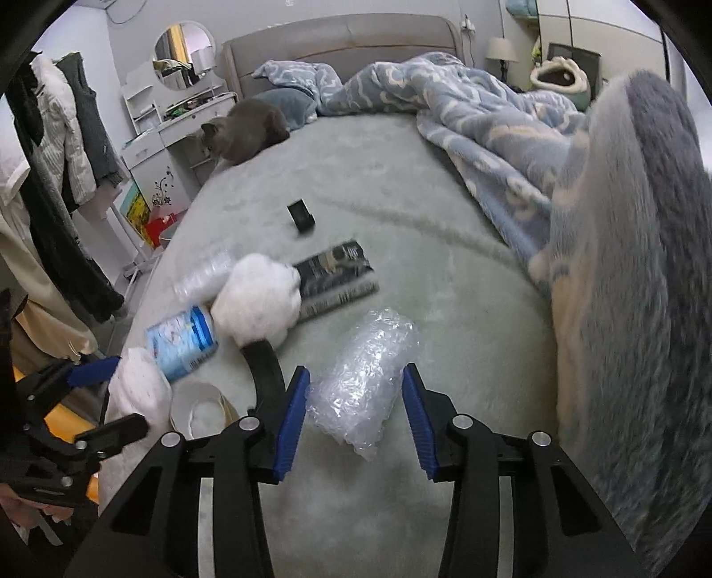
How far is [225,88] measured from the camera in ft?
3.890

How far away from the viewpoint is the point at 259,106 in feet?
1.968

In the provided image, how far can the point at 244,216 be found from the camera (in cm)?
36.0

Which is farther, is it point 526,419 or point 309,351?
point 309,351

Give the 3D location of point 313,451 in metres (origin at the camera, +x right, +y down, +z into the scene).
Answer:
(-0.024, 0.087, 0.138)

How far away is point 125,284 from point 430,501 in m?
1.640

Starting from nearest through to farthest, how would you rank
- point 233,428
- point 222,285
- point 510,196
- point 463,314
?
1. point 233,428
2. point 463,314
3. point 222,285
4. point 510,196

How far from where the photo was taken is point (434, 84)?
0.432 m

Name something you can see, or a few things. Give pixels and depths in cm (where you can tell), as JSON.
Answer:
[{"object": "grey fleece blanket", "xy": [631, 248]}, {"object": "dark packet", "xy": [334, 276], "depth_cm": 20.5}]

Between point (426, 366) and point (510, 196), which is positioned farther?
point (510, 196)

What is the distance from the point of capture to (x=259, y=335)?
0.553 ft

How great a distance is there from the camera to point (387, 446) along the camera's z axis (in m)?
0.135

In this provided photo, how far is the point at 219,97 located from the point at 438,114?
4.610ft

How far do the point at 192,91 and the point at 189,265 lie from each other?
1749 mm

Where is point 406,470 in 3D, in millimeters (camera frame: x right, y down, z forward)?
(27, 91, 123)

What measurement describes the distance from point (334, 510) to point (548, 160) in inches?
13.01

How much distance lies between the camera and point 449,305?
19.4cm

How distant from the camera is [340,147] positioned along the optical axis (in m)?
0.517
